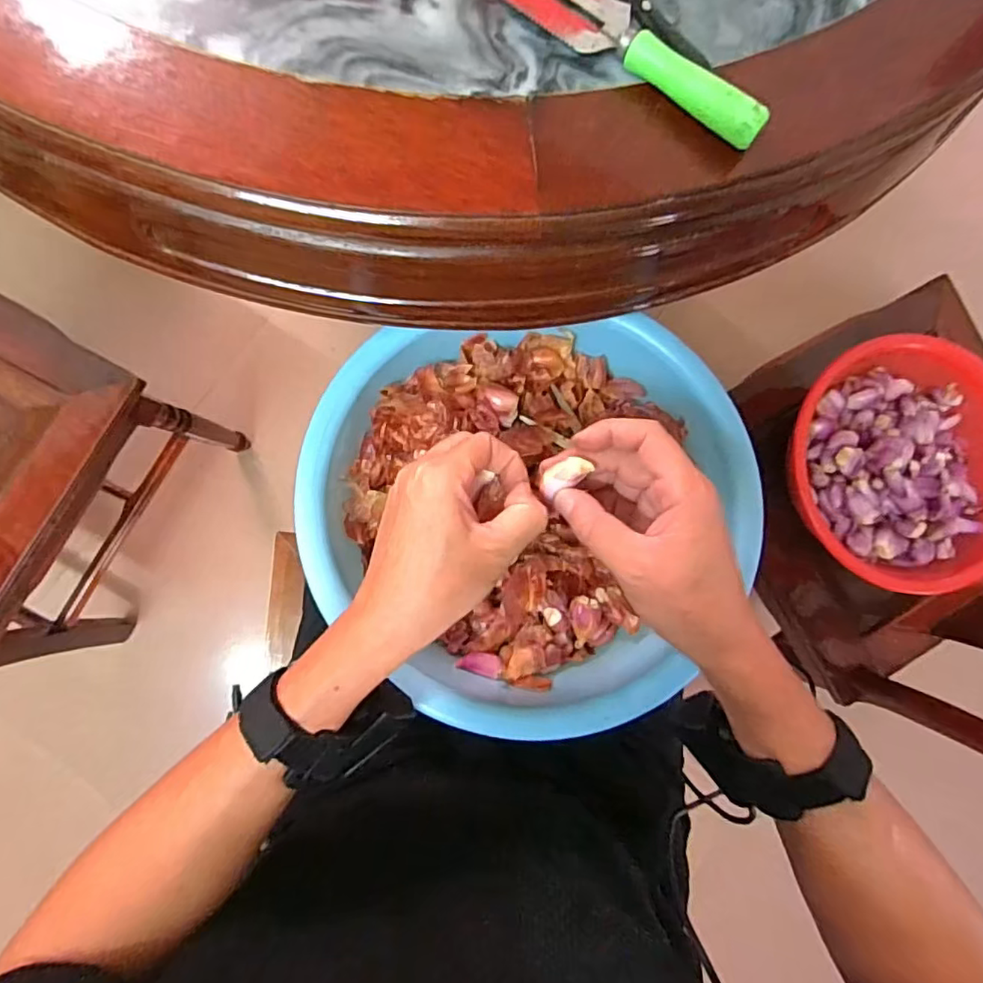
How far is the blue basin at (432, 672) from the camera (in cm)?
46.4
